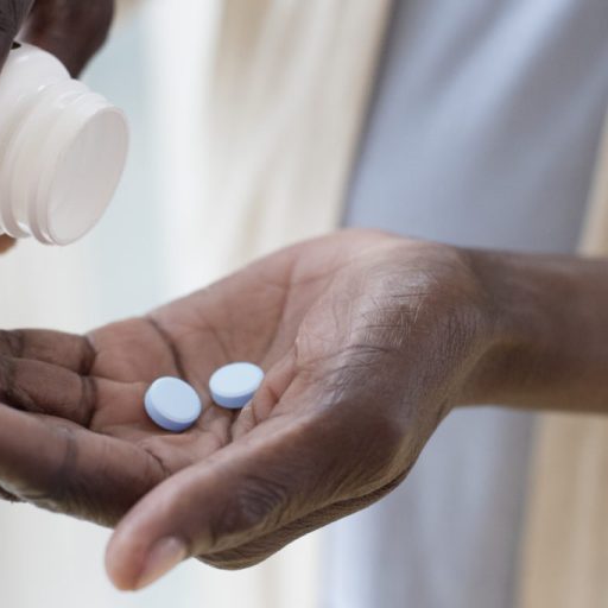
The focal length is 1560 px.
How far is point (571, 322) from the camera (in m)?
0.40
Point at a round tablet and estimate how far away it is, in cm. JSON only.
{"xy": [172, 404], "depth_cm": 34.6}
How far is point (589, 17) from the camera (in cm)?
44.3
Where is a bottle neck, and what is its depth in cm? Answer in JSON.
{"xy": [46, 162], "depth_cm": 33.6}
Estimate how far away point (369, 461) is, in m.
0.31
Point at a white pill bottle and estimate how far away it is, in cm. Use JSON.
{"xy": [38, 154], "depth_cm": 33.7}
